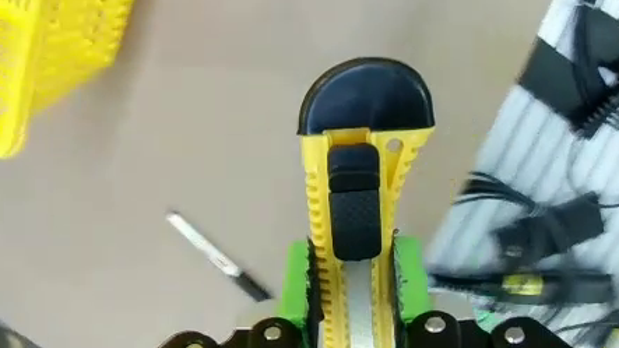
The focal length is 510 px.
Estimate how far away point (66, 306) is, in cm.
55.0
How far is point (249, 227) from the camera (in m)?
0.488
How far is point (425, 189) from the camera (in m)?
0.459
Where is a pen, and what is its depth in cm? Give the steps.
Position in the image: (221, 262)
Endpoints: (167, 213), (265, 299)
Apparent size = sqrt((265 - 167)^2 + (299 - 213)^2) = 130 px
Real size: about 13.5 cm
Distance from the camera = focal length * real size / apparent size = 510 * 13.5 / 130 = 53.0 cm
